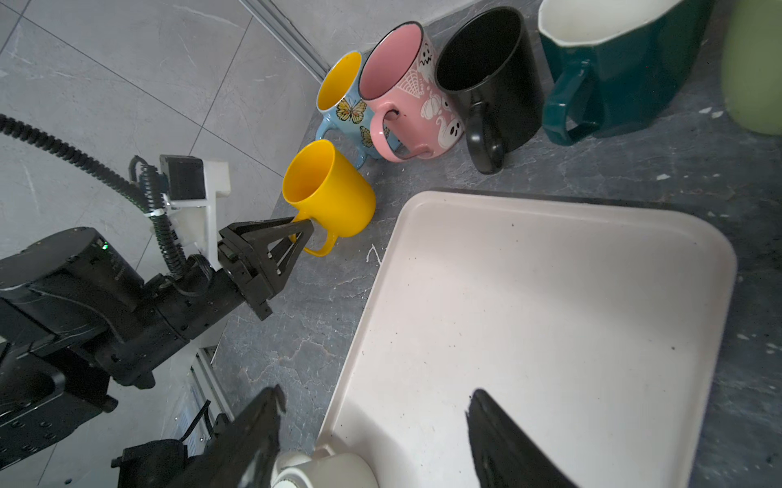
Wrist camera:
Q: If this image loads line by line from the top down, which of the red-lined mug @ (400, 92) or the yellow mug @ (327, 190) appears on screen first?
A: the red-lined mug
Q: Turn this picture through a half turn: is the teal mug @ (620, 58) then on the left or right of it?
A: left
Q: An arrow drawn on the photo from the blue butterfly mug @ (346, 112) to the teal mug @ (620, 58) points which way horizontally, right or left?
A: right
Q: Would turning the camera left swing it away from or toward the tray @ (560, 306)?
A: away from
